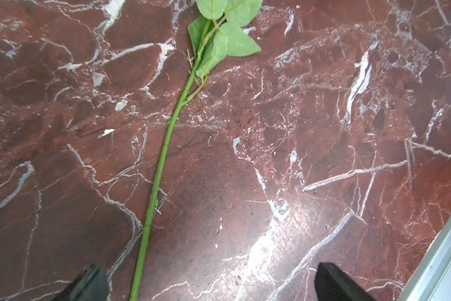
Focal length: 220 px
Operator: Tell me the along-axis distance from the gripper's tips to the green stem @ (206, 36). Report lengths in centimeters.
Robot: The green stem @ (206, 36): 19.2 centimeters.
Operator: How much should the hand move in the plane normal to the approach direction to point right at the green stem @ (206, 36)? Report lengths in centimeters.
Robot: Move the gripper 0.5 centimeters to the left and 7.8 centimeters up.
